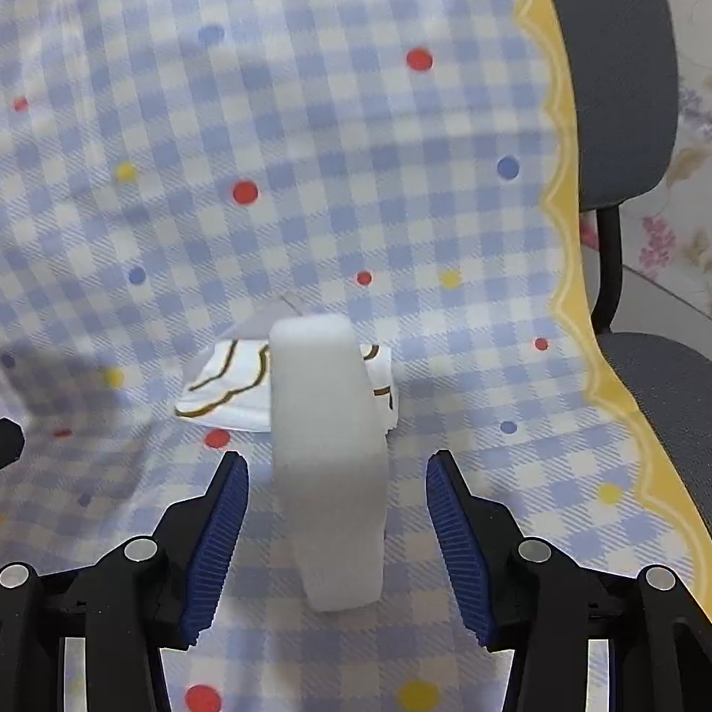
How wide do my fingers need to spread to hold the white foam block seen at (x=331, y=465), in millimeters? ~29 mm
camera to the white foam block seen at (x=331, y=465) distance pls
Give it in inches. ~4 in
